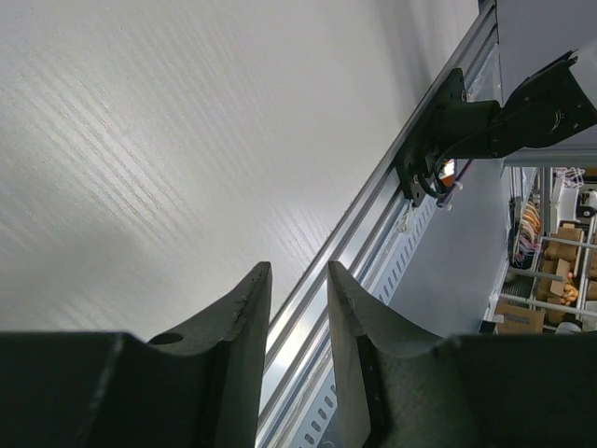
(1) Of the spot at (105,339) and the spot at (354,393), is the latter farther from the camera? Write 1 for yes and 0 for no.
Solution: 1
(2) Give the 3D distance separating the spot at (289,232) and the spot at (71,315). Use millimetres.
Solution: 141 millimetres
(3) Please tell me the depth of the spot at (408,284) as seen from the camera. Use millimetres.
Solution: 418 millimetres
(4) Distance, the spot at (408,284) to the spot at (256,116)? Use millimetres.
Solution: 280 millimetres
